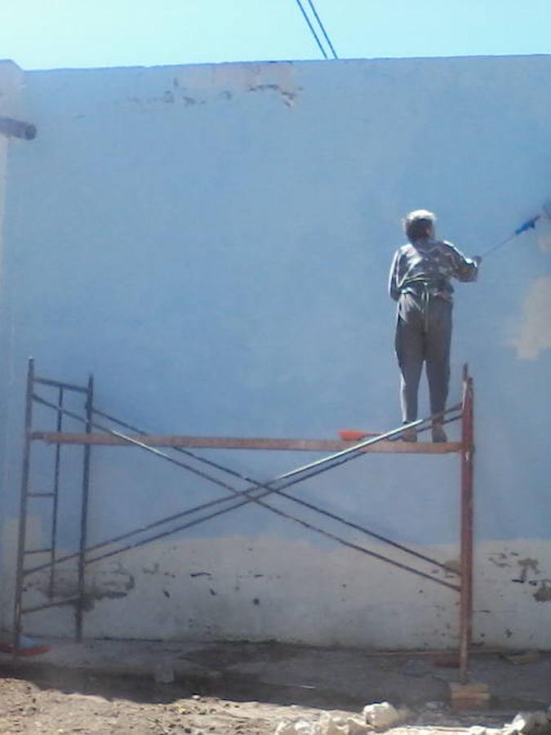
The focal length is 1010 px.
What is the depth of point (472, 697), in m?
6.00
